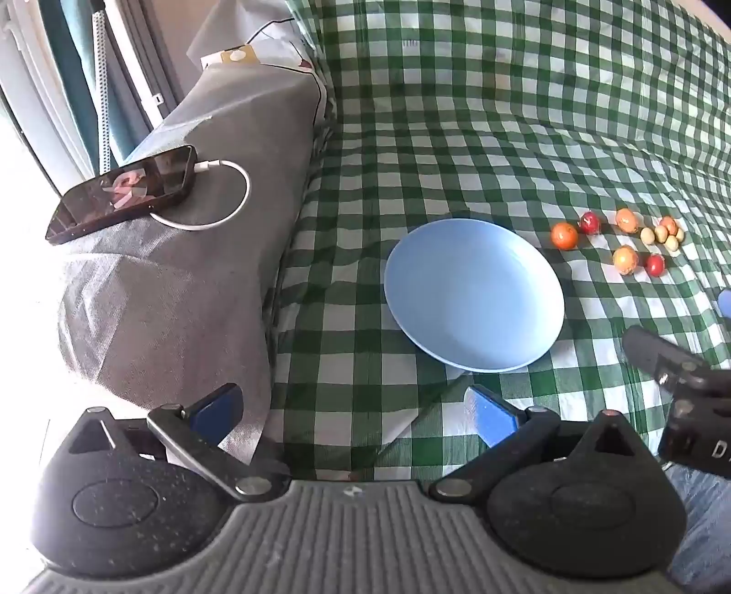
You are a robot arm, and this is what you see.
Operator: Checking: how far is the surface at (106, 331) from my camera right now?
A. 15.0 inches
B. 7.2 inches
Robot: B. 7.2 inches
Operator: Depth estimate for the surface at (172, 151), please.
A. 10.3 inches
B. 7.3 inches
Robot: A. 10.3 inches
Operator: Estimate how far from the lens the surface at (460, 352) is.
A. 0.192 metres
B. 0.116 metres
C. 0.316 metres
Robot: C. 0.316 metres
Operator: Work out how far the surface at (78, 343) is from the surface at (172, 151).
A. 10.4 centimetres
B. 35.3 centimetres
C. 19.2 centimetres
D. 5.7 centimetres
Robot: C. 19.2 centimetres
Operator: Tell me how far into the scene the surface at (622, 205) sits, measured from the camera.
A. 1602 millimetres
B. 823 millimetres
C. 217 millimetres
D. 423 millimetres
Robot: D. 423 millimetres
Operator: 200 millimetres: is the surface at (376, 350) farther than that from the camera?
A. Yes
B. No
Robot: A. Yes
